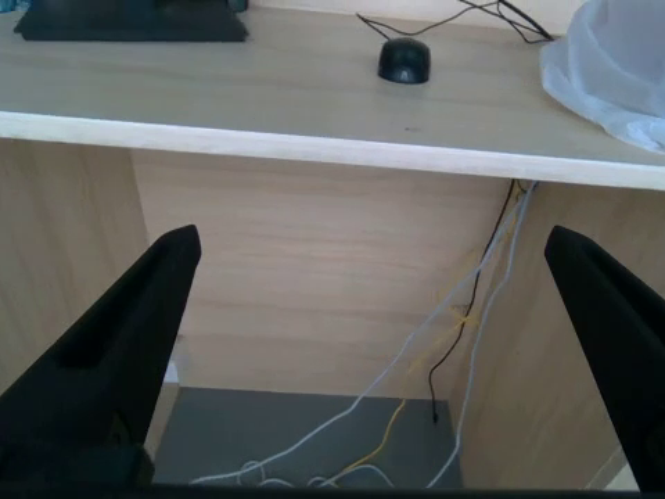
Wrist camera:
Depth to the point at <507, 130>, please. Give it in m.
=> 0.338m.
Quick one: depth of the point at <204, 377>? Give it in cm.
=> 121.0cm.
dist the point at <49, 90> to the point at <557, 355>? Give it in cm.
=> 72.4cm.
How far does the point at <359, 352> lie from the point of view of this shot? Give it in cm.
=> 111.0cm.
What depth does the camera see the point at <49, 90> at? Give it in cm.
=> 33.9cm.
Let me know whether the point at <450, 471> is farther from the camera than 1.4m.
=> No.
